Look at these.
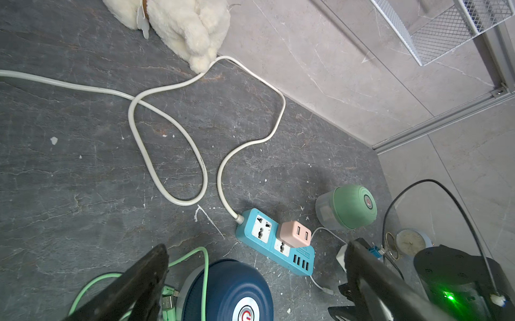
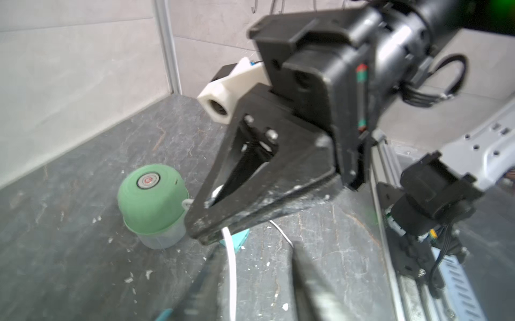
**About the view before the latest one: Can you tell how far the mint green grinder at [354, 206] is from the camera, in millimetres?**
369

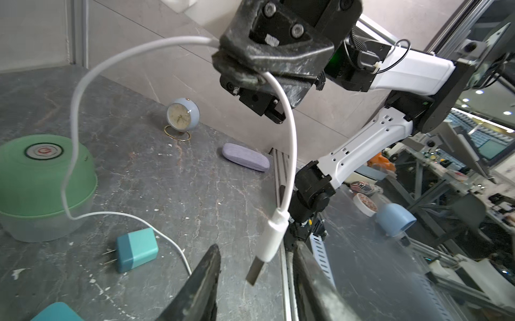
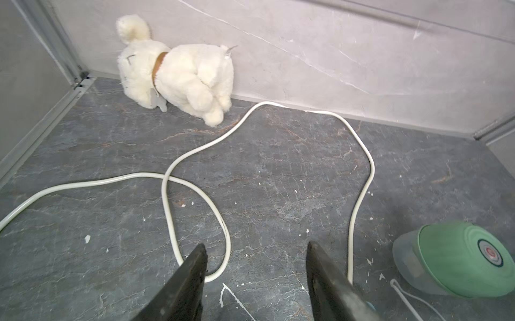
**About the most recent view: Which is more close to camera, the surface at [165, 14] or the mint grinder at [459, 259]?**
mint grinder at [459, 259]

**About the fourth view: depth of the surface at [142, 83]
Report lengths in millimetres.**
355

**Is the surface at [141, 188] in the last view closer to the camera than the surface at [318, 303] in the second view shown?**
No

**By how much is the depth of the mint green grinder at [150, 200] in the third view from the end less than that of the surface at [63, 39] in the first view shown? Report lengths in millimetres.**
54

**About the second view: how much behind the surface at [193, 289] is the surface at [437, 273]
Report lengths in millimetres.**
224

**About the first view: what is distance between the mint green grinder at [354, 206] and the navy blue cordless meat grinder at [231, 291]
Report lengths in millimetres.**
300

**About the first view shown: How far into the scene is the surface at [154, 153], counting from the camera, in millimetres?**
291

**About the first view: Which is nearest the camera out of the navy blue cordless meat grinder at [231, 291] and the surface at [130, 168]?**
navy blue cordless meat grinder at [231, 291]

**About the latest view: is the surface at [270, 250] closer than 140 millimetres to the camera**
No

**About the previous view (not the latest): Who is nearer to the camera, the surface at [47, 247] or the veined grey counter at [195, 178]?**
surface at [47, 247]

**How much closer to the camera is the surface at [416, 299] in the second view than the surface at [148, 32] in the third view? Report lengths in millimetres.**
293

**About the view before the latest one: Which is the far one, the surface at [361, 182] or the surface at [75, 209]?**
surface at [361, 182]

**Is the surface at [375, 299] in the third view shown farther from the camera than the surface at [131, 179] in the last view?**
Yes

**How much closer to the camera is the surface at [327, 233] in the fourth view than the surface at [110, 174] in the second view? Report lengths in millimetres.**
71

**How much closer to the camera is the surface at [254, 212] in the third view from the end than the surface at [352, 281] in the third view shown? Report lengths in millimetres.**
319

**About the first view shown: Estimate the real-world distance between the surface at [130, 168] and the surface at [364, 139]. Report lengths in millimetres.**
873

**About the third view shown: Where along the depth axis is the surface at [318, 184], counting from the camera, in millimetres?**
375

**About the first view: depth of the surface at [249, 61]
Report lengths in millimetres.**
525

